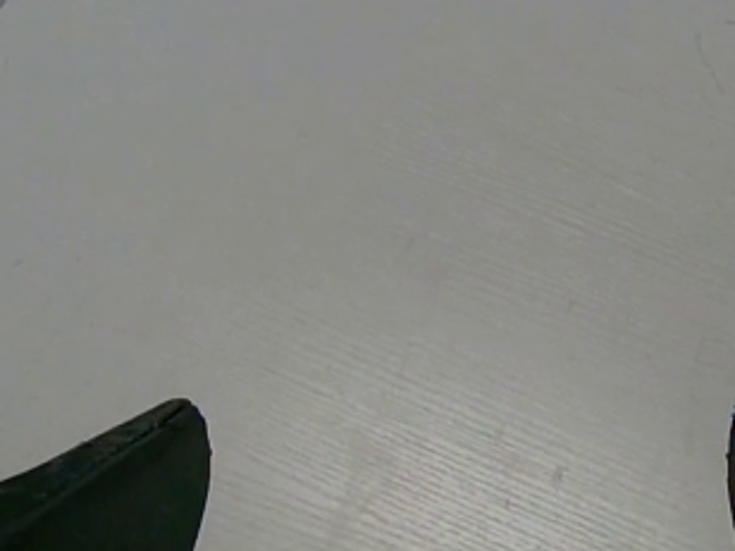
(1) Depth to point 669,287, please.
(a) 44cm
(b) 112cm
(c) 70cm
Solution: a
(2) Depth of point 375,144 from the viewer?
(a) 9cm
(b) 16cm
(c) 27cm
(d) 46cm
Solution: d
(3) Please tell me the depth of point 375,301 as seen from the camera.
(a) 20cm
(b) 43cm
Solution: b
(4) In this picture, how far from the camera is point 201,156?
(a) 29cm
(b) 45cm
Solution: b
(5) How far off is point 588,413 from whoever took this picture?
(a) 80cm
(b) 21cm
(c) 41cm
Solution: c
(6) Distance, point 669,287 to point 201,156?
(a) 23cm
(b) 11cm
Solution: a
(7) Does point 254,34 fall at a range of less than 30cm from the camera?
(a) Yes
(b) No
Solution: b
